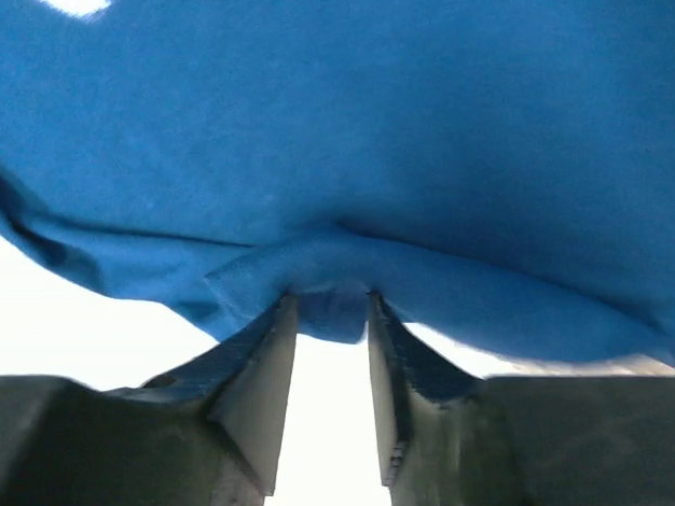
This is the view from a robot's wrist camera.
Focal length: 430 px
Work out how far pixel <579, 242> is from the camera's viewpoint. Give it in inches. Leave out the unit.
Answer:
6.5
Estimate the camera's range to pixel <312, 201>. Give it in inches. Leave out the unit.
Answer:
6.5
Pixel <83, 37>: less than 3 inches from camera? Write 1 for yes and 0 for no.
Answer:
0
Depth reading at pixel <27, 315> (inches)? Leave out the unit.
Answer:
8.9
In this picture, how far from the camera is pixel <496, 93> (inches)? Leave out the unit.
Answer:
5.3
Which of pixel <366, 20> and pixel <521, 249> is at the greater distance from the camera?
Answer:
pixel <521, 249>
